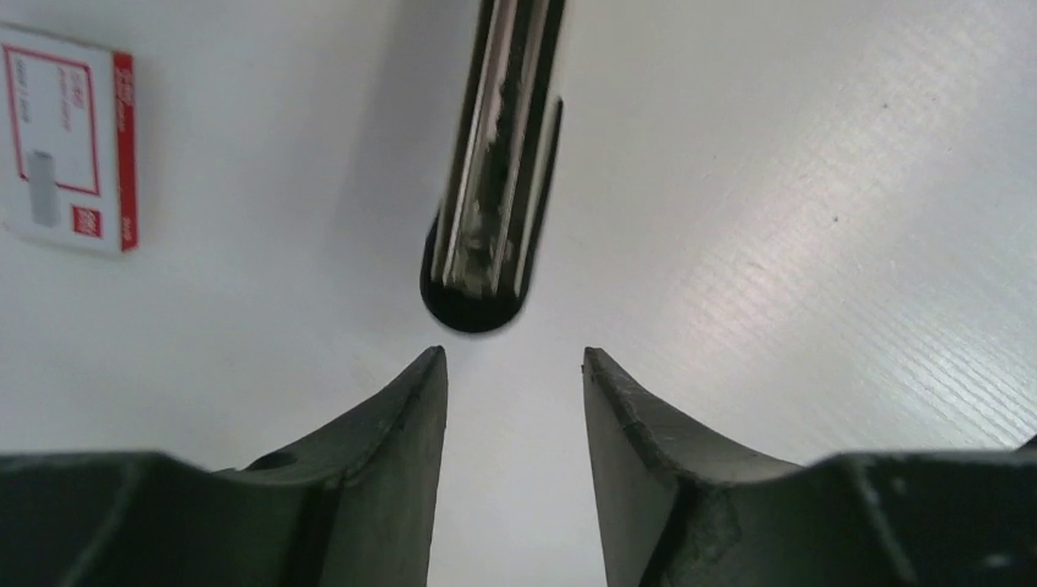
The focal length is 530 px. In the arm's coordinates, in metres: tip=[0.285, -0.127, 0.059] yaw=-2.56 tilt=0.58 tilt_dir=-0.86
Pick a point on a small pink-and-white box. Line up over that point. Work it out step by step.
Small pink-and-white box: at (66, 152)
Spot straight below the gripper: (527, 303)
Gap right in the image ≈ -0.155 m
Gap up in the image ≈ 0.055 m
Image right, in the arm's axes = (cos(yaw), sin(yaw)) = (cos(-2.56), sin(-2.56)) = (-0.836, -0.549)
Image up, in the arm's axes = (-sin(yaw), cos(yaw)) = (0.549, -0.836)
Move = gap right × image right + gap up × image up = -0.155 × (-0.836, -0.549) + 0.055 × (0.549, -0.836) = (0.160, 0.039) m
Goal = tip + move = (0.285, -0.127) + (0.160, 0.039) = (0.445, -0.088) m
Distance to move = √(0.160² + 0.039²) = 0.165 m
Lined up before the move (within 0.02 m)? 0.165 ≥ 0.02, so no
